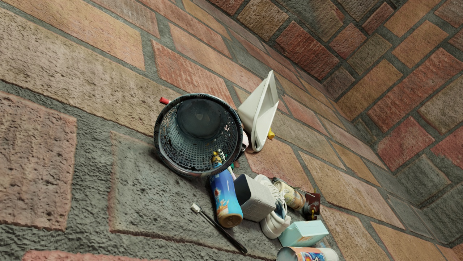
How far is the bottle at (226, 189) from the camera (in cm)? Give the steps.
Opposite edges: (214, 151), (235, 226)
Physical size across the view ≈ 21.0 cm
Apparent size = sqrt((235 - 214)^2 + (226 - 151)^2) = 78 px
Focal length ≈ 330 px
Distance = focal length * physical size / apparent size = 330 * 21.0 / 78 = 88.8 cm
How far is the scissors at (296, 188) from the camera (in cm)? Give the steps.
Opposite edges: (272, 179), (312, 193)
Physical size across the view ≈ 14.9 cm
Apparent size = sqrt((312 - 272)^2 + (193 - 179)^2) = 42 px
Distance = focal length * physical size / apparent size = 330 * 14.9 / 42 = 117.1 cm
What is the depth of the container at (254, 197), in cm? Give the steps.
Opposite edges: (243, 173), (259, 221)
Physical size across the view ≈ 14.2 cm
Apparent size = sqrt((259 - 243)^2 + (221 - 173)^2) = 51 px
Distance = focal length * physical size / apparent size = 330 * 14.2 / 51 = 91.9 cm
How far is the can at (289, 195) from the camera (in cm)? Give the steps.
Opposite edges: (273, 184), (304, 205)
Physical size across the view ≈ 12.8 cm
Apparent size = sqrt((304 - 273)^2 + (205 - 184)^2) = 37 px
Distance = focal length * physical size / apparent size = 330 * 12.8 / 37 = 114.2 cm
